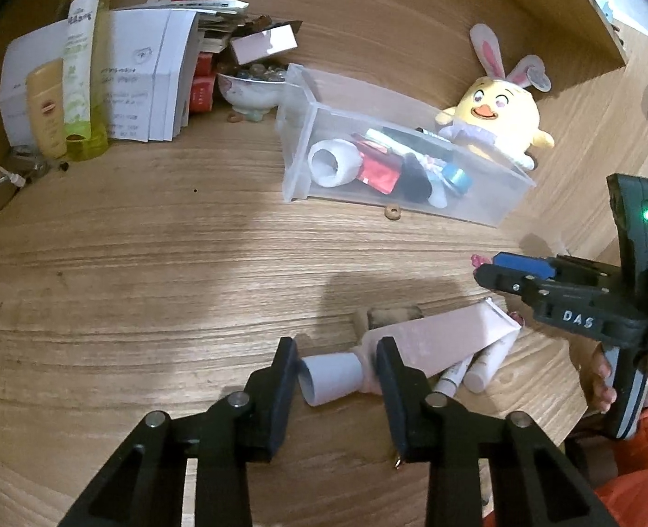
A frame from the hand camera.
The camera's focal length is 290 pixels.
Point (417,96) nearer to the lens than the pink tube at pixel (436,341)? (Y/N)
N.
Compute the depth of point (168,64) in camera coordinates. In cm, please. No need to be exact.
About 17 centimetres.
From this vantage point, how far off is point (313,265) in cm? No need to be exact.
About 17 centimetres.
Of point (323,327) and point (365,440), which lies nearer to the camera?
Point (365,440).
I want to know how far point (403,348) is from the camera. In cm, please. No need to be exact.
About 13 centimetres.
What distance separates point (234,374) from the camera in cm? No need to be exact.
About 12 centimetres.
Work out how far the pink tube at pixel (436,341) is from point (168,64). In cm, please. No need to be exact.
About 29 centimetres.
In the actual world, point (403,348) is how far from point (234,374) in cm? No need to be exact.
About 8 centimetres.
